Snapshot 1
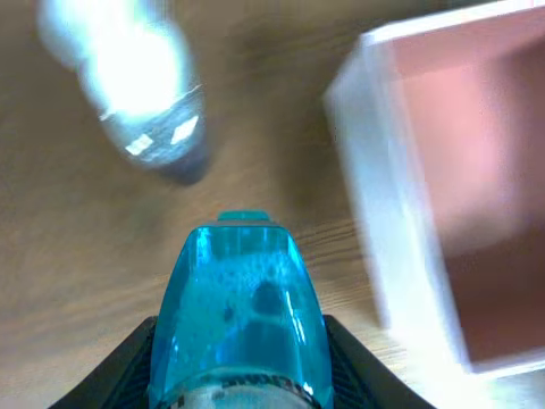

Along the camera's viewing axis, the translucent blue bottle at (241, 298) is 7.3 cm out.
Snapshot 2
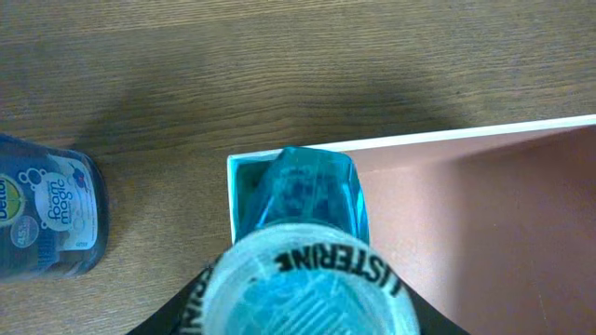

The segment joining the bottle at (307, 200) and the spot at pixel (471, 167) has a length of 19.4 cm.
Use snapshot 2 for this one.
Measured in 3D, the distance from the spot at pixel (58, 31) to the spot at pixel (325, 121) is 22.2 cm.
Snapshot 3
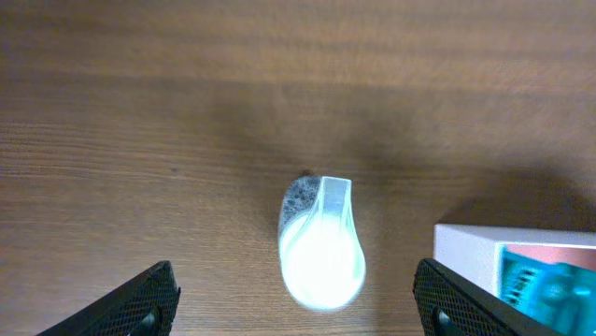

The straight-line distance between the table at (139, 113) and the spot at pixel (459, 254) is 31.9 cm.
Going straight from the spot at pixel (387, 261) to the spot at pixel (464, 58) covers 21.6 cm.
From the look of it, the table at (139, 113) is 30.1 cm from the camera.
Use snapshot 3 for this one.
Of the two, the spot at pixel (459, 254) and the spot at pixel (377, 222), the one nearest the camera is the spot at pixel (459, 254).
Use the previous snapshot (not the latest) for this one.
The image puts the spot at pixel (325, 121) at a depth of 22.8 cm.
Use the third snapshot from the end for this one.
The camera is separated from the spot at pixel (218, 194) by 28.3 cm.
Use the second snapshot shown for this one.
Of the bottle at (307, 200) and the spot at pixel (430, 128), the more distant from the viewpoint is the spot at pixel (430, 128).
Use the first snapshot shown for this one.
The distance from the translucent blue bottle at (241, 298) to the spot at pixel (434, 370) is 26.9 cm.
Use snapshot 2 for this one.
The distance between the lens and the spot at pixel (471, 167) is 22.3 cm.
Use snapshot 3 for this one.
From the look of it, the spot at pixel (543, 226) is 29.2 cm from the camera.
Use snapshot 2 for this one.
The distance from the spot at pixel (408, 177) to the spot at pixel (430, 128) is 4.3 cm.
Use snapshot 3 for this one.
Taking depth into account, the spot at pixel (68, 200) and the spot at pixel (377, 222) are 30.4 cm apart.
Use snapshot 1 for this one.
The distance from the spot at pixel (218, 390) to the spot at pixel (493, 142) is 31.4 cm.
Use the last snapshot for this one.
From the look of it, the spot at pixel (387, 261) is 29.0 cm from the camera.
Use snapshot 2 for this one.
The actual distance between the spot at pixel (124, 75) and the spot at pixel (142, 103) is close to 2.8 cm.
